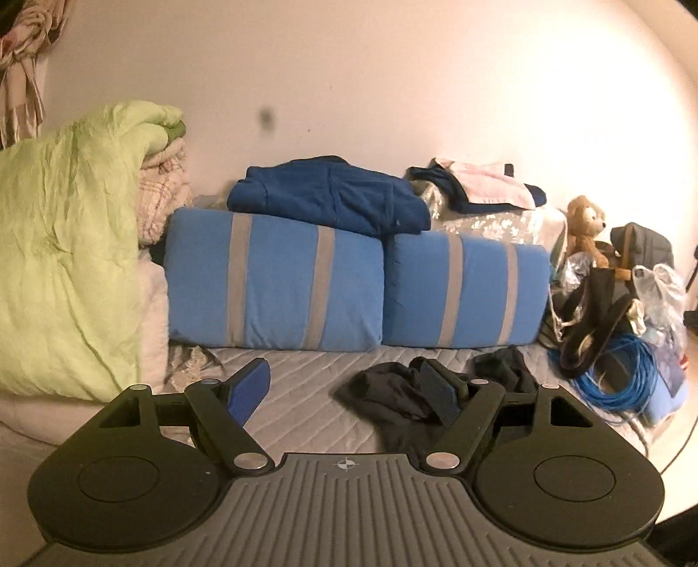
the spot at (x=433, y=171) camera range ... 94.5 cm.
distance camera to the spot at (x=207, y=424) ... 7.4 cm.
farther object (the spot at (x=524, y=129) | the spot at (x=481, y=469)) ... The spot at (x=524, y=129).
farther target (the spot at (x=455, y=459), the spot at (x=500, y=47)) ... The spot at (x=500, y=47).
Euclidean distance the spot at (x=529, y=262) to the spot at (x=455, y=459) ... 102.6 cm.
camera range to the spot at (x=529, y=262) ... 90.8 cm.
